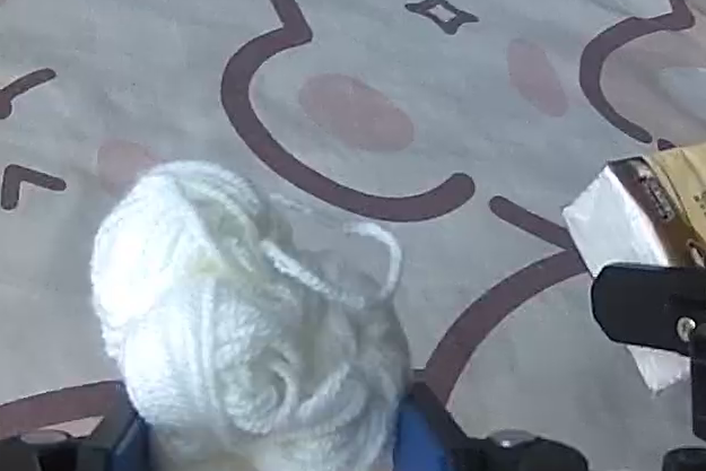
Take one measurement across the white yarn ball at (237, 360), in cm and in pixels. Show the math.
Physical size ≈ 5.0 cm
Edge pixels: (119, 370), (409, 348)
Size in the image = √((409 − 119)² + (370 − 348)²) = 291 px
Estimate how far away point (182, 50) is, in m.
0.355
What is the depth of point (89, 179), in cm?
30.5
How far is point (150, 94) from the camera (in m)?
0.336
